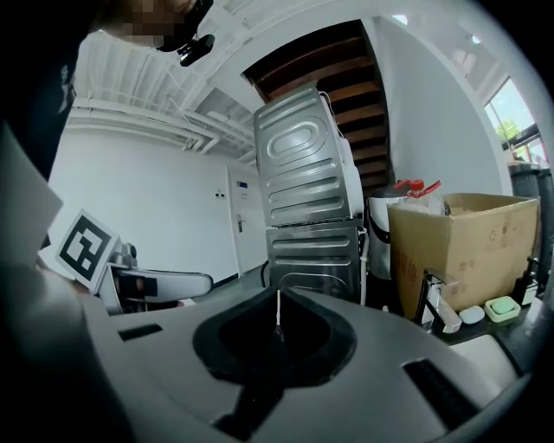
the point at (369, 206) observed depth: 115.8 cm
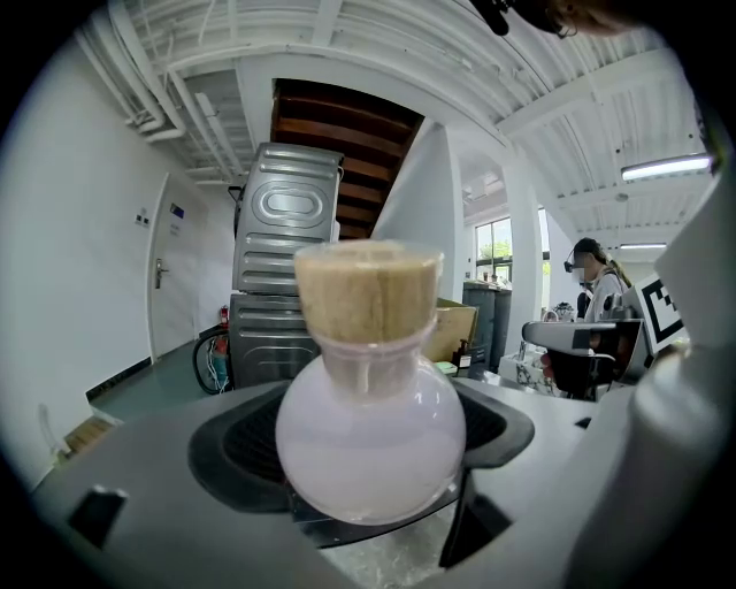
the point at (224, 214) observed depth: 279.0 cm
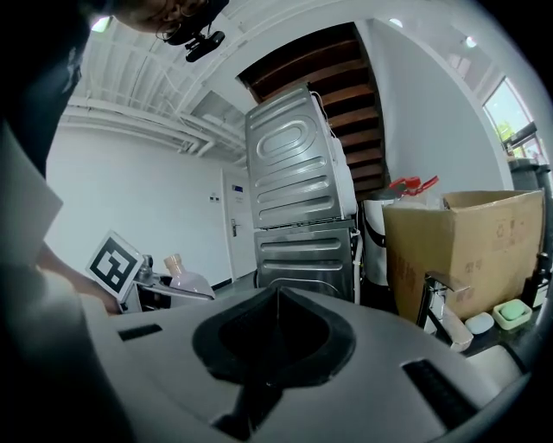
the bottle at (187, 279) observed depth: 18.0 cm
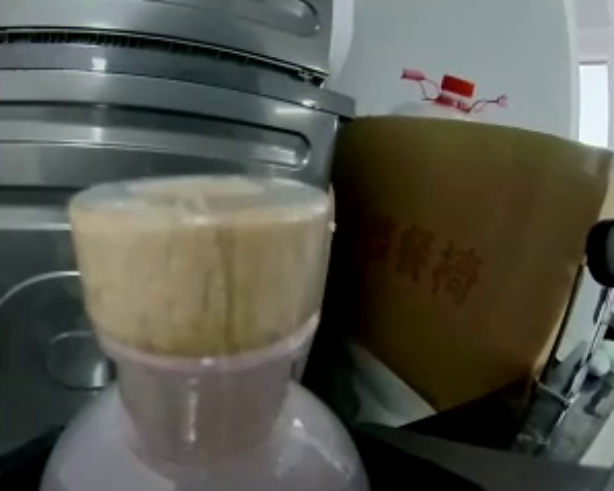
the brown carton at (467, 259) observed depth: 48.5 cm
